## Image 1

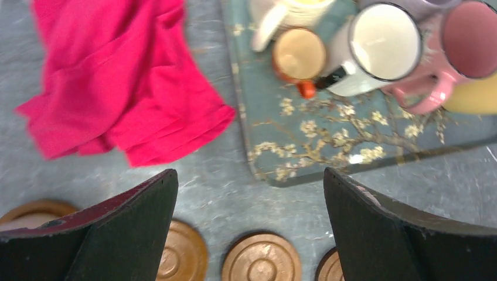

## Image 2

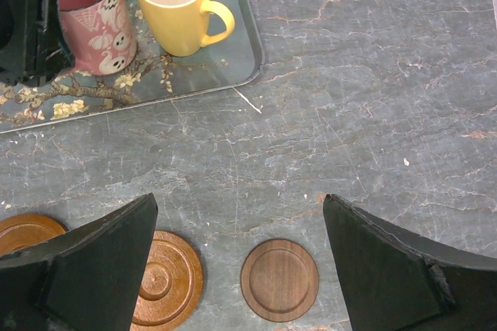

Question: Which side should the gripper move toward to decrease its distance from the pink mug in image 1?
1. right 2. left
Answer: 1. right

